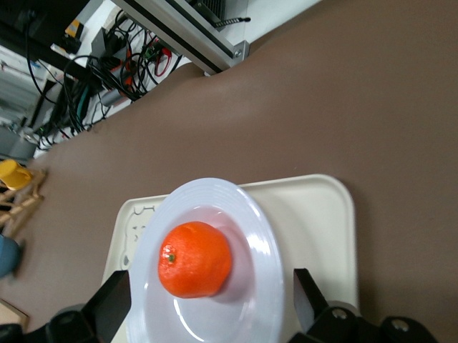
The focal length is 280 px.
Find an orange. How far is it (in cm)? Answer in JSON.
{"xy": [195, 264], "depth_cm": 25.2}
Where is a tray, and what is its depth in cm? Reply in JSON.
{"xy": [309, 210], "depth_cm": 24.8}
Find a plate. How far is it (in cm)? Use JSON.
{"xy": [245, 312], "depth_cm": 26.2}
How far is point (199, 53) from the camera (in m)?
0.371
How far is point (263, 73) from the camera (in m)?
0.346
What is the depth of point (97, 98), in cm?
80.1
